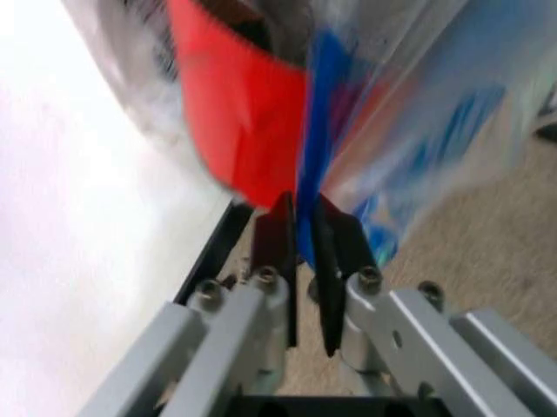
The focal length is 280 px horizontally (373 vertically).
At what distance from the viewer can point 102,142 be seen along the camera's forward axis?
0.35 m

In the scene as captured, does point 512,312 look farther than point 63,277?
No

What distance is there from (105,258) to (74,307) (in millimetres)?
60

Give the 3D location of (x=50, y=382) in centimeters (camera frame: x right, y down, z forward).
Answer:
(-30.0, 17.1, 37.3)

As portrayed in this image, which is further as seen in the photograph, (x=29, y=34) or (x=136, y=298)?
(x=136, y=298)

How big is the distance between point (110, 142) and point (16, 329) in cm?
20.0

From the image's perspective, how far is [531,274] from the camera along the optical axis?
0.28 m

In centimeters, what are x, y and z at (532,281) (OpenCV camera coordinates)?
(25.5, 5.3, 28.2)

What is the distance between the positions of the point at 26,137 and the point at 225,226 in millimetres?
276

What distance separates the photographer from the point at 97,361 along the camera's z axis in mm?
406

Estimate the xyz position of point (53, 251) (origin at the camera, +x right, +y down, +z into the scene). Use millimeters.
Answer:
(-273, 38, 342)

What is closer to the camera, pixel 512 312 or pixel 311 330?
pixel 512 312

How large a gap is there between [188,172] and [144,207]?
7.4 centimetres

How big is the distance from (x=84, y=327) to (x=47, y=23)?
28.3cm

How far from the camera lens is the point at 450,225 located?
0.35 metres

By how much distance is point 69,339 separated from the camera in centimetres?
37.6

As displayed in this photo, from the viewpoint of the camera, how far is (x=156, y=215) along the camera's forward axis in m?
0.42

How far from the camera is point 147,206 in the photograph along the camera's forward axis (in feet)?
1.32

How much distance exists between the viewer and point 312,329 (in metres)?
0.38

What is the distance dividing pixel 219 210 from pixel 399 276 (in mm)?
292

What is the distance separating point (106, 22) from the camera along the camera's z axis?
276 millimetres
